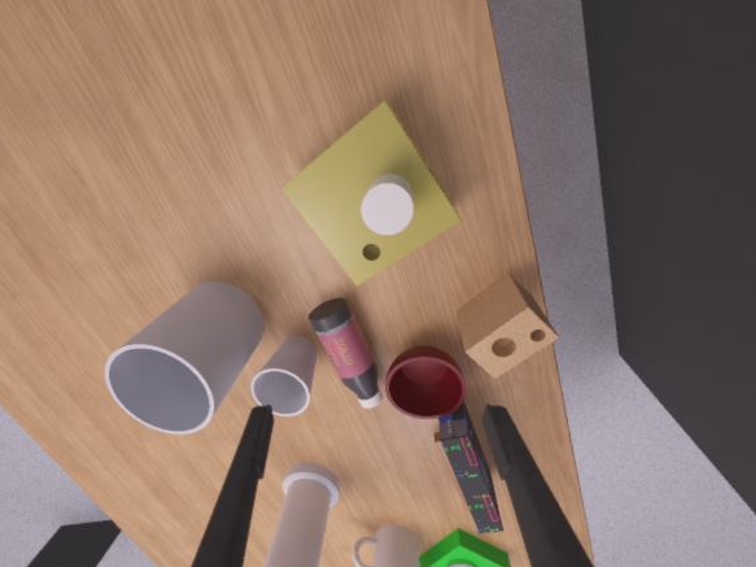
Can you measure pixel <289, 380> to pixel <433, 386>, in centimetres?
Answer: 18
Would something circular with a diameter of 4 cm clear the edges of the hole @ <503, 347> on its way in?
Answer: no
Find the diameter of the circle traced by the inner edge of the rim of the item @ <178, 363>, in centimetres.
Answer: 10
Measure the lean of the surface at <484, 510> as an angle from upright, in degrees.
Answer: 90
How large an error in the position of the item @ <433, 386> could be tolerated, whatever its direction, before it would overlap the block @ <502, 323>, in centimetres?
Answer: 3
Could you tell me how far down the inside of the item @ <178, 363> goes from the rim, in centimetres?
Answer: 13
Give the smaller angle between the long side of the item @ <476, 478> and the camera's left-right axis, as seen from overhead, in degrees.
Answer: 69
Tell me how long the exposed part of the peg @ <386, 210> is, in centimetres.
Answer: 4
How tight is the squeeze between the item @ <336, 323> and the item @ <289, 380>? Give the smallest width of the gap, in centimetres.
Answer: 2
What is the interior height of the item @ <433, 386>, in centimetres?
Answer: 4
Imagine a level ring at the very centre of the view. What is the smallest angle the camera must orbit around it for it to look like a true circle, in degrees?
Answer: 25
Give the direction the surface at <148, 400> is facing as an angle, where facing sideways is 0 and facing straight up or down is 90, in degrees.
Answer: 0
